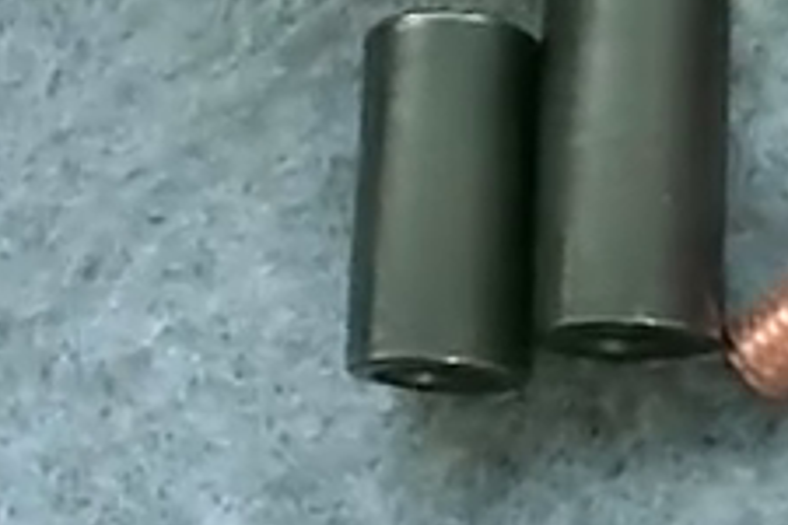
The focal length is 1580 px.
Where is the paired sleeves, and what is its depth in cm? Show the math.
Location: (635, 197)
Opposite edges: (360, 171), (727, 181)
Size in pixels = √((727 - 360)² + (181 - 171)²) = 367 px
True size ≈ 3.5 cm
Depth = focal length · true size / size in pixels = 1580 · 3.5 / 367 = 15.1 cm
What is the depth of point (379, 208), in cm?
14.9
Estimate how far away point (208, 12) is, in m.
0.176
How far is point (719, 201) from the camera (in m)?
0.145
